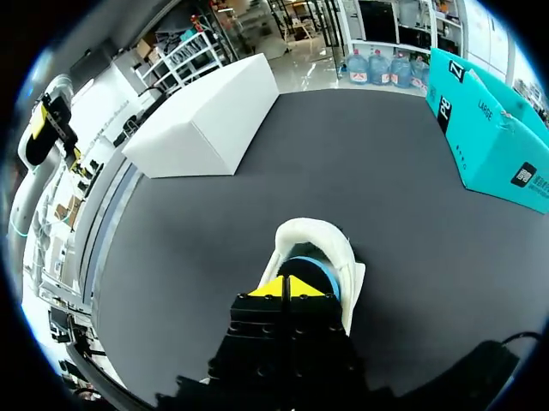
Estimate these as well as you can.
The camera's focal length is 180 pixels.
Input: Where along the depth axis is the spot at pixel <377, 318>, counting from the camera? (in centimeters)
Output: 16 centimeters, roughly.
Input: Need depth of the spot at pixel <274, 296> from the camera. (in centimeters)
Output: The depth is 8 centimeters.
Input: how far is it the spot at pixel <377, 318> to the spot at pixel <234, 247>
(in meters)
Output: approx 0.21 meters
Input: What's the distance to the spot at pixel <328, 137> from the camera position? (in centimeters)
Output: About 30 centimeters from the camera.
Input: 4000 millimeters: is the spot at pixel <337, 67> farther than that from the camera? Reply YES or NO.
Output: NO
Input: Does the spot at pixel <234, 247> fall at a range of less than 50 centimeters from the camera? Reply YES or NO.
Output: YES
